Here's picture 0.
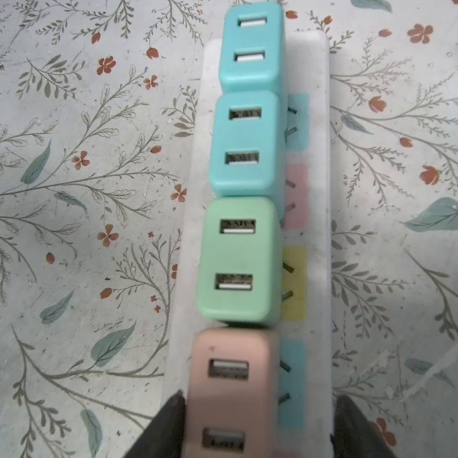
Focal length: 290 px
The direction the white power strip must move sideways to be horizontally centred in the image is left.
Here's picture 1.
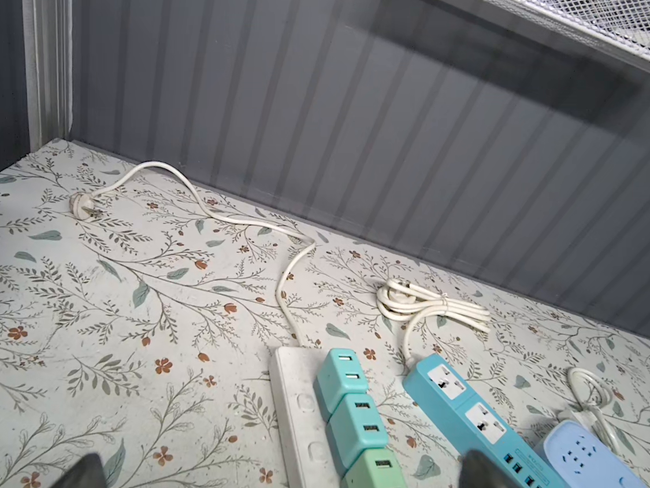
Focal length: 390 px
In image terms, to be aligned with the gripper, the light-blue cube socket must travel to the left.
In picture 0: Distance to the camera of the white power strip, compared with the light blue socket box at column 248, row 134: farther.
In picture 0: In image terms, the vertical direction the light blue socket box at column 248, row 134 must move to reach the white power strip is up.
